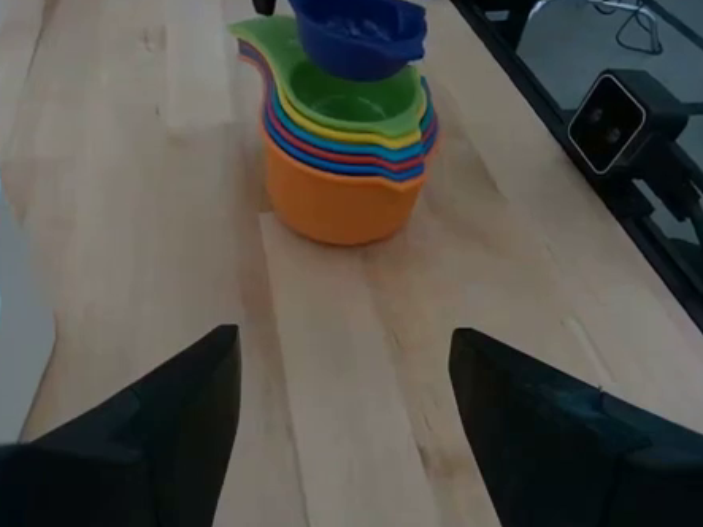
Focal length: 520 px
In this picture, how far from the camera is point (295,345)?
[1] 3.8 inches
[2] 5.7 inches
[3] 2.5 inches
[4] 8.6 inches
4
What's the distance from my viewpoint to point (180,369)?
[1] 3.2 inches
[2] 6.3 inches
1
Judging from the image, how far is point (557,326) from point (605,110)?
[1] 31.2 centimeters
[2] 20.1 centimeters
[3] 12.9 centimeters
3
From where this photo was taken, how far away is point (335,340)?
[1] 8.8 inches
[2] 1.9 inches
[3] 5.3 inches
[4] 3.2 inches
1
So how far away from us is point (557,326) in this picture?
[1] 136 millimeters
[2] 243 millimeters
2
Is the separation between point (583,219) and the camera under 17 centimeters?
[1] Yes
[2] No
2
